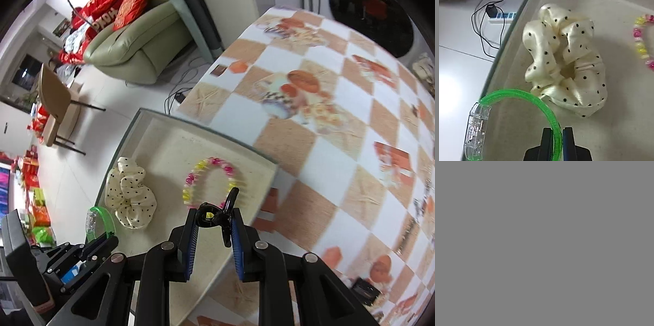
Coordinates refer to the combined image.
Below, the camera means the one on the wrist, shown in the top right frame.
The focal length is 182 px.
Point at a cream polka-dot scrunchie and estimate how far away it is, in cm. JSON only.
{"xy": [565, 62], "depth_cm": 14.6}
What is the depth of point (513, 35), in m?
0.165
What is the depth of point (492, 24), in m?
0.856
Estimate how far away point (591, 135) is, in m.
0.160
